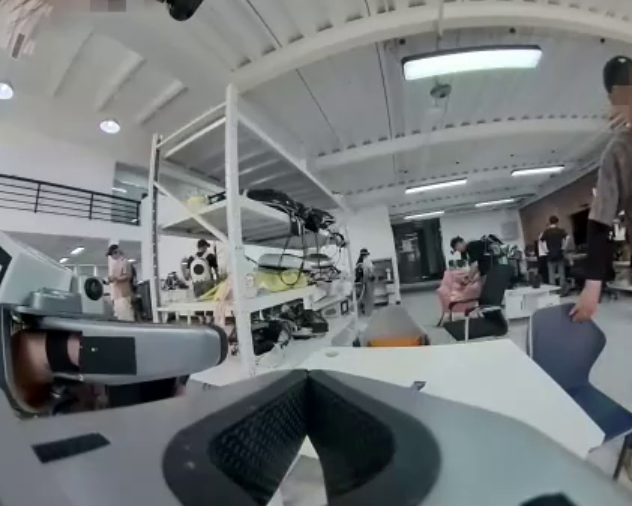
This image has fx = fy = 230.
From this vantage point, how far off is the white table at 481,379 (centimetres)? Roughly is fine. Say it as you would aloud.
fifty-two centimetres
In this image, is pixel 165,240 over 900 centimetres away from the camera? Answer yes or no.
no
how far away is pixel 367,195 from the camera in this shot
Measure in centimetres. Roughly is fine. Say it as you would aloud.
five hundred thirty-four centimetres
